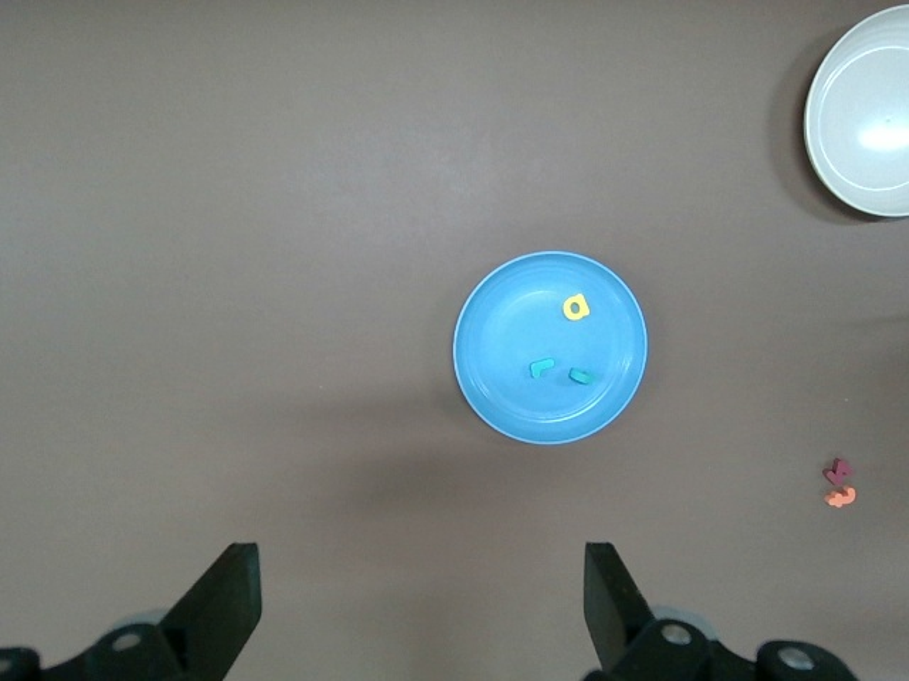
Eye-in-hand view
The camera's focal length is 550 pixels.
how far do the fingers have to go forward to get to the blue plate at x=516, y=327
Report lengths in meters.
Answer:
0.408 m.
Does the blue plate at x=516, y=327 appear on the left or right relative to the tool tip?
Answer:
Right.
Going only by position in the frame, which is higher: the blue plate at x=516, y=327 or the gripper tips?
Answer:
The blue plate at x=516, y=327.
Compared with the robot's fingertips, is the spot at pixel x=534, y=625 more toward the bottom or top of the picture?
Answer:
Bottom.
